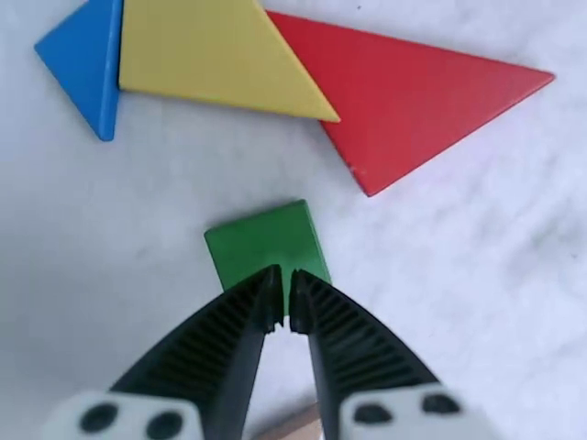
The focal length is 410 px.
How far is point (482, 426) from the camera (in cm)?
7.0
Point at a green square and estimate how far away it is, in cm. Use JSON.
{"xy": [266, 244], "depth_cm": 13.6}
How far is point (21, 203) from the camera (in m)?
0.136
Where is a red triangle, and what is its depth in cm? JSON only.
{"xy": [413, 97], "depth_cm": 12.7}
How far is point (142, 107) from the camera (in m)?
0.133
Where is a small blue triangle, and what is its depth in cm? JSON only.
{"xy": [88, 63], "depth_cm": 12.4}
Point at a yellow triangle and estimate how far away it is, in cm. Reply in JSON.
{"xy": [206, 54], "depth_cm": 12.2}
